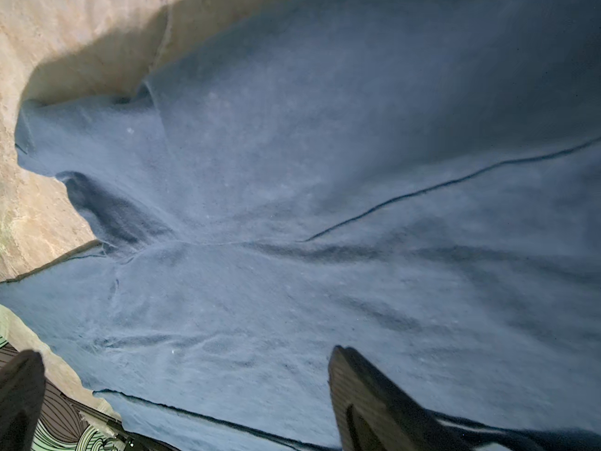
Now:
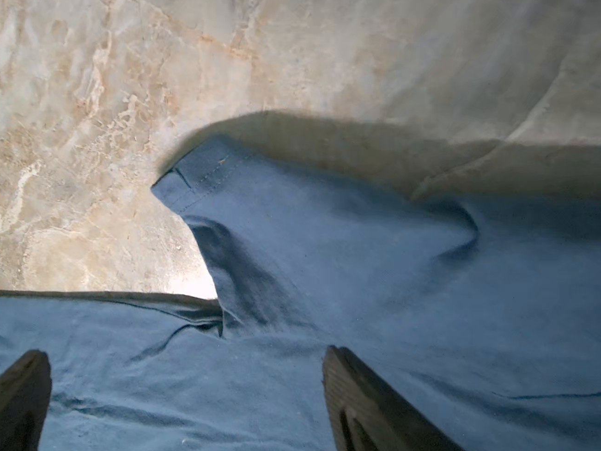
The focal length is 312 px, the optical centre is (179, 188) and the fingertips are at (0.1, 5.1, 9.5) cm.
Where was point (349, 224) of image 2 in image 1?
[94, 139]
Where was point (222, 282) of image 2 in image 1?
[90, 219]
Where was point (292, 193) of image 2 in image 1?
[58, 130]
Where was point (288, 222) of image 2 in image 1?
[81, 153]
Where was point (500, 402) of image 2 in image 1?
[312, 247]
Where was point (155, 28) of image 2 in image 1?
out of view
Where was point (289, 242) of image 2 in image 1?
[102, 168]
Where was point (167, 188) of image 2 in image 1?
[21, 160]
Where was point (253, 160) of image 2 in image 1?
[30, 114]
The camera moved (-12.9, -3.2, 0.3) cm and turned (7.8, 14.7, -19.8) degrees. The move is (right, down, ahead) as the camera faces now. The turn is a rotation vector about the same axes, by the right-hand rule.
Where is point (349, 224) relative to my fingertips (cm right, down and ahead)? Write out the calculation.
In image 1: (94, 139)
Lens distortion: small
With the camera's turn undone = (94, 139) rotated by (-7.8, -14.7, 19.8) degrees = (21, 136)
Parallax in x = 21 - 349 = -328 px
Pixels from centre = 21 - 179 = -158 px
Depth = (focal length × move right - pixels from centre × move ahead) / parallax = (312 × (-12.9) - (-158) × 0.3) / (-328) = (-4024.8 - (-47.4)) / (-328) = -3977.4 / (-328) = 12.1 cm
Right of the camera = (x - centre x) × depth / focal length = (349 - 179) × 12.1 / 312 = 6.6 cm
Down from the camera = (y - centre y) × depth / focal length = (224 - 188) × 12.1 / 312 = 1.4 cm
From the fingertips = (right, down, depth) - fingertips = (6.6, 1.4, 12.1) - (0.1, 5.1, 9.5) = (6.5, -3.7, 2.6) cm
Between the fingers? no
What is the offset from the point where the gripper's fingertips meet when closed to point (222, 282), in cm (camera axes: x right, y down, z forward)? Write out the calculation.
In image 1: (90, 219)
Lens distortion: small
With the camera's turn undone = (90, 219) rotated by (-7.8, -14.7, 19.8) degrees = (-21, 217)
Parallax in x = -21 - 222 = -243 px
Pixels from centre = -21 - 179 = -200 px
Depth = (focal length × move right - pixels from centre × move ahead) / parallax = (312 × (-12.9) - (-200) × 0.3) / (-243) = (-4024.8 - (-60)) / (-243) = -3964.8 / (-243) = 16.3 cm
Right of the camera ≈ 2.3 cm
Down from the camera ≈ 4.6 cm
From the fingertips = (right, down, depth) - fingertips = (2.3, 4.6, 16.3) - (0.1, 5.1, 9.5) = (2.2, -0.5, 6.8) cm
Between the fingers? no
